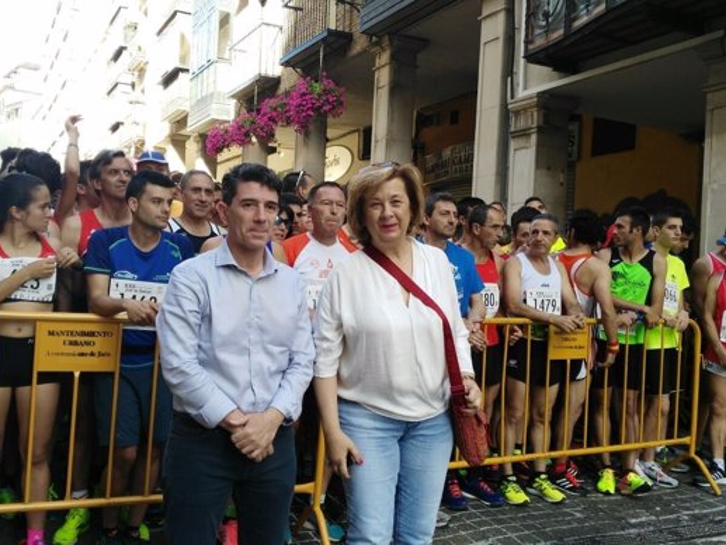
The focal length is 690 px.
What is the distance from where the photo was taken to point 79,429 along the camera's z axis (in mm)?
3991

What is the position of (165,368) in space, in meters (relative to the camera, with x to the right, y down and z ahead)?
(-0.73, 0.35, 2.53)

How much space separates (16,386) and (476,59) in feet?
39.4

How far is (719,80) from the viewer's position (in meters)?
7.78

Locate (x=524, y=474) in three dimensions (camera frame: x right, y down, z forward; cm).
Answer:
(122, 152, 525)

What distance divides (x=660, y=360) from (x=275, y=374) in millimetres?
3895

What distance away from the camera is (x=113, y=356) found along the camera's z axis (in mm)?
3607

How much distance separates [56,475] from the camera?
4.39m

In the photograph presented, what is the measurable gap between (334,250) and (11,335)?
1.88m

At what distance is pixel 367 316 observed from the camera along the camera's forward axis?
2.62 metres

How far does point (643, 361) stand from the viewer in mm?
5485

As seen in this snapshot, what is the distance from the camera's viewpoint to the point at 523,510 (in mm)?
4708

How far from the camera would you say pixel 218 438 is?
2.55m

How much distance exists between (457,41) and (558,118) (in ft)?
11.4

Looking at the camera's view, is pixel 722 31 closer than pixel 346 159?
Yes

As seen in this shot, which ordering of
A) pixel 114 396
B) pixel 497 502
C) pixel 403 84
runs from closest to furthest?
pixel 114 396
pixel 497 502
pixel 403 84

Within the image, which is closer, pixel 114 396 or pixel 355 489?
pixel 355 489

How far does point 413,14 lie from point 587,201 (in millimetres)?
5363

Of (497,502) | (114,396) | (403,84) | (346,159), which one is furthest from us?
(346,159)

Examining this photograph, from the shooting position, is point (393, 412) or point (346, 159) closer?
point (393, 412)

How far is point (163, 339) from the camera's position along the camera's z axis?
100 inches

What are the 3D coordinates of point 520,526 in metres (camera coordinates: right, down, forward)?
(0.99, 1.61, 4.41)

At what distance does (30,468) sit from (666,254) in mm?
4953
